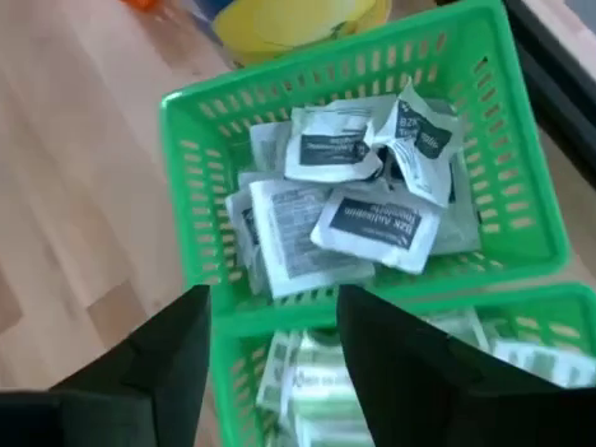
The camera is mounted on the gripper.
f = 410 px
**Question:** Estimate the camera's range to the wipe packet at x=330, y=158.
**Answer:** 19.2 cm

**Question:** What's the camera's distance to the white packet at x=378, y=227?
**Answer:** 18.3 cm

